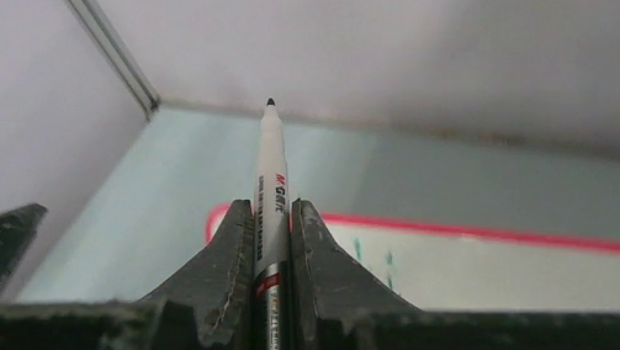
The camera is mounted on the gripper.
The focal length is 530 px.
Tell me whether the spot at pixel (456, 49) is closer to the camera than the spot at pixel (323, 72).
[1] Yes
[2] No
1
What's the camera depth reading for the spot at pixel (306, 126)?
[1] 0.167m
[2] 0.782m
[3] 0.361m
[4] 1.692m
2
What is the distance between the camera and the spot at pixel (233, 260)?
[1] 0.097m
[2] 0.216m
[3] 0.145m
1
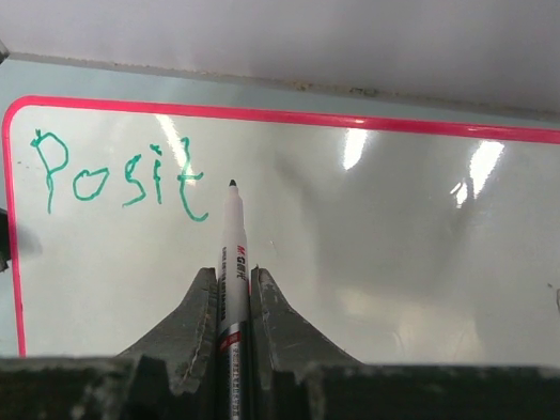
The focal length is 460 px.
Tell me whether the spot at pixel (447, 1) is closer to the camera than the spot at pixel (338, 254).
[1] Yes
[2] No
2
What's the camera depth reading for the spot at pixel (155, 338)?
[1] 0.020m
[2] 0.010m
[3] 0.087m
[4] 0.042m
3
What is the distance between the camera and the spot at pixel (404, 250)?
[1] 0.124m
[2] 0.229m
2
